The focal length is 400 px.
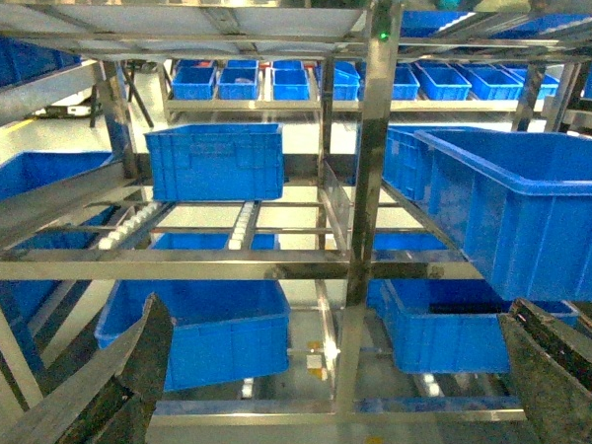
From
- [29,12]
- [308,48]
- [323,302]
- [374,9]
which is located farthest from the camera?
[323,302]

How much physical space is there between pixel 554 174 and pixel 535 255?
1.735 feet

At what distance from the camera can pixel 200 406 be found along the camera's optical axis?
885 mm

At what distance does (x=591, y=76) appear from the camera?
4.215 ft

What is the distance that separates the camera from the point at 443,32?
0.724 meters

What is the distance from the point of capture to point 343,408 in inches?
33.89

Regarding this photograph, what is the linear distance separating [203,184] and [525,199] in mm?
707

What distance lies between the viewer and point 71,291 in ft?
3.480

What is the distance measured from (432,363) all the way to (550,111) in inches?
35.74

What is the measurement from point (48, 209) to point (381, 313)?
93.5 cm

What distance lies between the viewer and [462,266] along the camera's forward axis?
2.201ft

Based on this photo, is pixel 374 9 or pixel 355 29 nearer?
pixel 374 9

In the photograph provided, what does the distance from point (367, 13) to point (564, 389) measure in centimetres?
53.1

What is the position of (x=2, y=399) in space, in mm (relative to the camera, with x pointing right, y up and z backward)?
(-604, -366, -819)

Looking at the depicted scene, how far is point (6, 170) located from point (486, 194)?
1.425 metres

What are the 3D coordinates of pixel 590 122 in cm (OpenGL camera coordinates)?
(85.0, 28.7, -112.0)

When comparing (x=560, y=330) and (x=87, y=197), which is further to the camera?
(x=87, y=197)

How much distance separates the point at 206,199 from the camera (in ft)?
3.230

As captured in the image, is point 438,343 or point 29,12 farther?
point 438,343

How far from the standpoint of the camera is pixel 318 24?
0.634 metres

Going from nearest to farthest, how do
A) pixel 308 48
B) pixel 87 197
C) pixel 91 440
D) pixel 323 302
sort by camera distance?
pixel 91 440 < pixel 308 48 < pixel 87 197 < pixel 323 302

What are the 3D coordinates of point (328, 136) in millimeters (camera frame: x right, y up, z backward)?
(105, 278, -1294)

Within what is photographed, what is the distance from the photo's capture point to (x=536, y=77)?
1.220m
